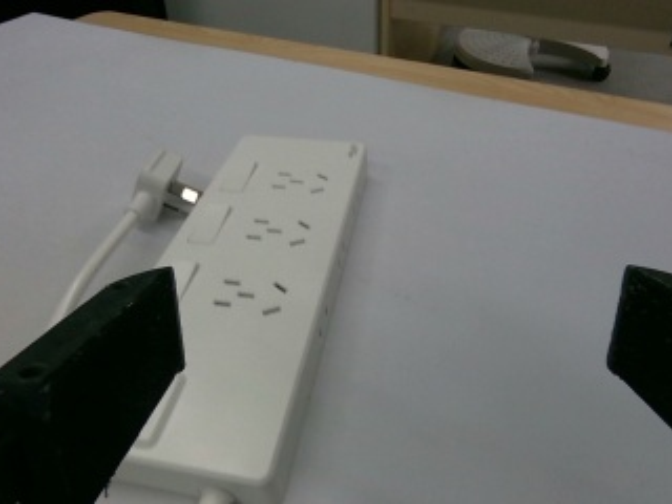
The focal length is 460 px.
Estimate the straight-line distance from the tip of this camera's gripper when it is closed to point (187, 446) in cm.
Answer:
10.0

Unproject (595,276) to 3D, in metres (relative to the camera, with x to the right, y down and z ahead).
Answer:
(0.139, 0.013, 0.238)

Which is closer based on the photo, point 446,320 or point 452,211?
point 446,320

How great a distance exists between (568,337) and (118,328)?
0.661ft

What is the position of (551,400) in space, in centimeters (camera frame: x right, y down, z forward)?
(9.1, 6.3, 18.9)

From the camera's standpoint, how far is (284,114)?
382 mm

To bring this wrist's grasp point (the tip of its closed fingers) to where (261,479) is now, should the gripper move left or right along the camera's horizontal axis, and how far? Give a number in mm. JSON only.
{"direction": "left", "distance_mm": 37}

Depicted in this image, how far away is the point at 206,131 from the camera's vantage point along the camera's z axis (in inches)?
14.46

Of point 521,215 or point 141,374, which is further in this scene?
point 521,215

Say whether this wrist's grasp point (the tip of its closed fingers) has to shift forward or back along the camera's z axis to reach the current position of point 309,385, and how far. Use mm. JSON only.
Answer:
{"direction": "forward", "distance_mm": 81}

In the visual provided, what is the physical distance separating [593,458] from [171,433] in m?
0.158

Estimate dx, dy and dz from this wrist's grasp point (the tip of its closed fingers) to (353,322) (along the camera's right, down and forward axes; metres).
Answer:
(-0.004, 0.028, 0.113)

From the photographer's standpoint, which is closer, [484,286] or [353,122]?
[484,286]

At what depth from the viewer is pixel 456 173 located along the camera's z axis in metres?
0.311

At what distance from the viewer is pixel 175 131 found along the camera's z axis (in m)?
0.369

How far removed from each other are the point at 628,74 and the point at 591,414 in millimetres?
2087

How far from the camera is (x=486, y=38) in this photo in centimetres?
186.5

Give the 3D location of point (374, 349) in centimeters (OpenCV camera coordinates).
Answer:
(1.8, 4.5, 21.2)

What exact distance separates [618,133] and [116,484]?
1.270 feet

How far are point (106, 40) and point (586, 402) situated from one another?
0.587 m

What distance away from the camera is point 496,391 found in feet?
0.637

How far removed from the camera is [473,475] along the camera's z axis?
0.170 m

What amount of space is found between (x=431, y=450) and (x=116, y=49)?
52.8 centimetres

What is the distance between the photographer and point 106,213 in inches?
11.69

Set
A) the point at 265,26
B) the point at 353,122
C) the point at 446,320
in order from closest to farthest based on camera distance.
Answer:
1. the point at 446,320
2. the point at 353,122
3. the point at 265,26

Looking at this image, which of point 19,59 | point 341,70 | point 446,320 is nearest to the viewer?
point 446,320

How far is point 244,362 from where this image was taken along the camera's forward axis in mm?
183
